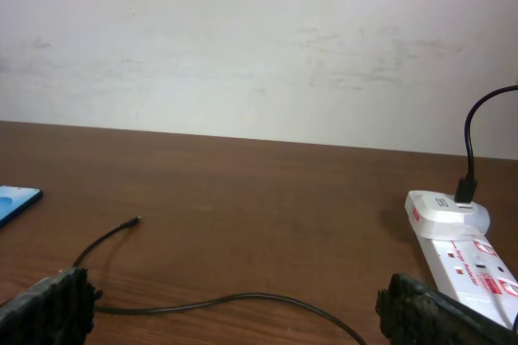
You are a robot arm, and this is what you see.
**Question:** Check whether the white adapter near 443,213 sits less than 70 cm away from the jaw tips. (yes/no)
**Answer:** yes

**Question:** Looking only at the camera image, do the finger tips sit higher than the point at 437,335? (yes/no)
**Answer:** yes

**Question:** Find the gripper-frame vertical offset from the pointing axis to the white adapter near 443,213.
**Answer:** down: 10.1 cm

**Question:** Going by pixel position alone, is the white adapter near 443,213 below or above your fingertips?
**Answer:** above

